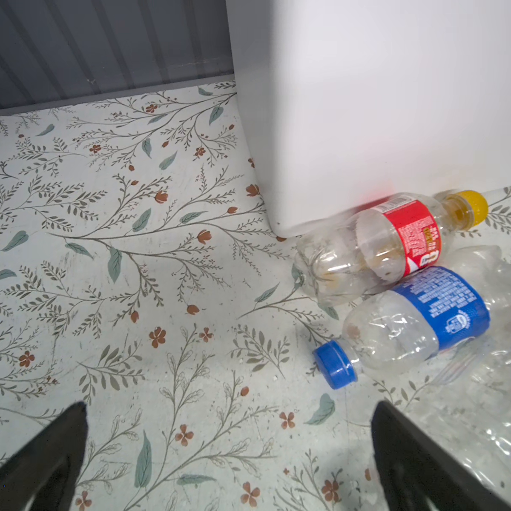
Operator: If a printed copy of the photo were rotated by 180 degrees twice, where would the bin at pixel (x=394, y=111) be, right or left?
Robot: Right.
Operator: Someone sees this photo directly on a screen. Which half, right or left, should they look at to find the blue-label bottle at pixel (x=416, y=327)?
Robot: Right.
Operator: In the camera's view, which way, left or right, should the red-label bottle at pixel (x=394, y=239) be pushed to move it toward the gripper?
Robot: Left.
Operator: Is the horizontal gap from the bin at pixel (x=394, y=111) to the right edge bigger than half the image width?
Robot: No.
